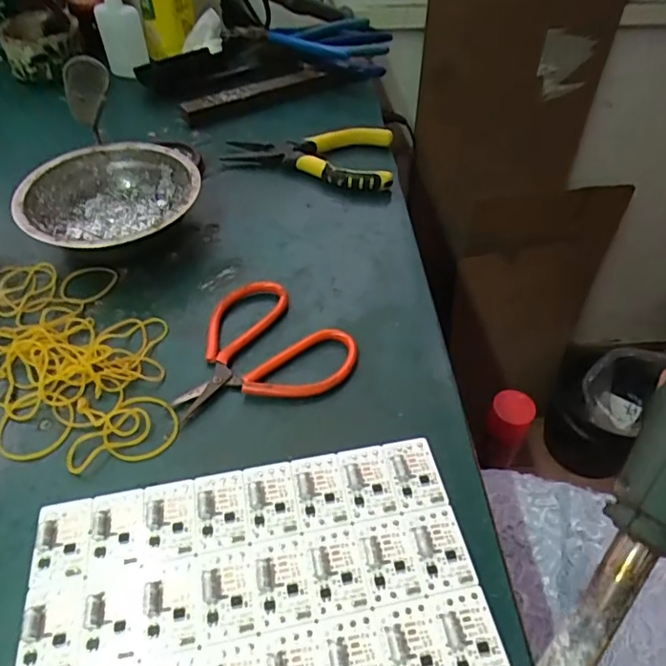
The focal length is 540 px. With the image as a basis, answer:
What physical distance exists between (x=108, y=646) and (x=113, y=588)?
2.4cm

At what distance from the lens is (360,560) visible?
0.258 meters

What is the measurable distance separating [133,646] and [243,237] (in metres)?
0.279

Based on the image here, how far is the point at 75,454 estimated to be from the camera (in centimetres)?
29.3

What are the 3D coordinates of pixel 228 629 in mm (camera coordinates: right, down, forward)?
(-46, 130, 238)

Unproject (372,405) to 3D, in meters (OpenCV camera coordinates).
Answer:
(0.023, 0.043, 0.317)

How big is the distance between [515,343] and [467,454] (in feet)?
2.425

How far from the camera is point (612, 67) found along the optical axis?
617mm

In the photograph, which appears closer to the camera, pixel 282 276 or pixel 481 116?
pixel 282 276

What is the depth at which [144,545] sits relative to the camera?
0.859 ft

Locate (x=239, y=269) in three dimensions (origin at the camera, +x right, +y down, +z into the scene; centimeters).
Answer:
(-6.8, -4.6, 39.5)

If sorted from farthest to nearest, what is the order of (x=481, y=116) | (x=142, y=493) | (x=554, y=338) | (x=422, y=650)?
(x=554, y=338)
(x=481, y=116)
(x=142, y=493)
(x=422, y=650)

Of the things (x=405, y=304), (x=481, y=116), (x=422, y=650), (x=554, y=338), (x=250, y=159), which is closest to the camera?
(x=422, y=650)

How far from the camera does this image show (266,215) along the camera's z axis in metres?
0.433

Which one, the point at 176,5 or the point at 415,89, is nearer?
the point at 176,5

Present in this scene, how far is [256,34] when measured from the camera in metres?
0.548

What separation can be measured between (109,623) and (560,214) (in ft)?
2.561

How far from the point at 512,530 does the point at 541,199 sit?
0.524 m

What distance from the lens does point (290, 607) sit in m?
0.244

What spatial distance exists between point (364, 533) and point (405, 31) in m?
0.537

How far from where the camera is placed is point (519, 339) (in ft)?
3.220

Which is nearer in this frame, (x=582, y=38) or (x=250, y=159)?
(x=250, y=159)

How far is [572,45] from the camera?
1.931 ft
